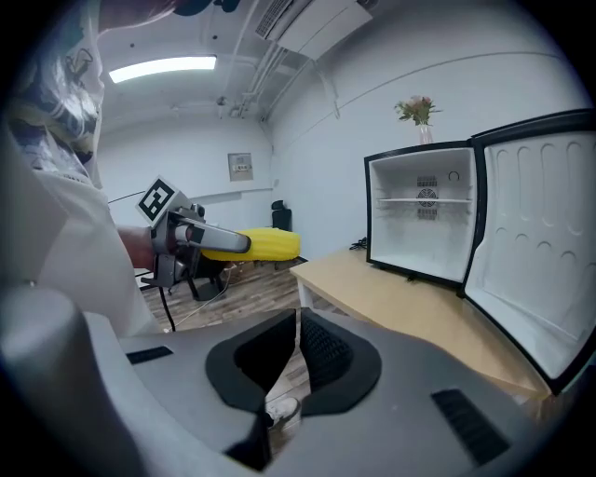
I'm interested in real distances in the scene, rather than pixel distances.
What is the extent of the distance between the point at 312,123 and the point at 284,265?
2257 mm

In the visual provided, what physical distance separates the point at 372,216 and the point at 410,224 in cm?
23.5

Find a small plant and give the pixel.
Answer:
(416,111)

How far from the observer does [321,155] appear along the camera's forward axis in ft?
5.278

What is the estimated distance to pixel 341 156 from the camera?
138.6 centimetres

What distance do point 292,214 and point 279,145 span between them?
1.326m

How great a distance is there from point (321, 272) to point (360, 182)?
1100 mm

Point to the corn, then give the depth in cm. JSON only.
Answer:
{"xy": [256, 245], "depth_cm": 18.9}

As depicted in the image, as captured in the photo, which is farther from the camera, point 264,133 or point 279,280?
point 264,133

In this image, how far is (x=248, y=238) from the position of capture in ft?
0.599

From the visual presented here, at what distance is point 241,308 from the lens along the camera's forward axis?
4.768 ft

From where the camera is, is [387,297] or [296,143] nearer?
[387,297]

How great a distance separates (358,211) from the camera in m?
1.395

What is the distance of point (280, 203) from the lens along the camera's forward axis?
251.9 cm

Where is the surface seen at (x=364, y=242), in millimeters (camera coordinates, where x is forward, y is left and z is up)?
(878, -431, -26)

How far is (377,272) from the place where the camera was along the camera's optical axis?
557 millimetres

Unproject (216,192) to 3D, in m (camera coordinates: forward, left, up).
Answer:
(2.220, 1.452, 0.817)

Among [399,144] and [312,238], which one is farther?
[312,238]

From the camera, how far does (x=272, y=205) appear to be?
265.5 cm
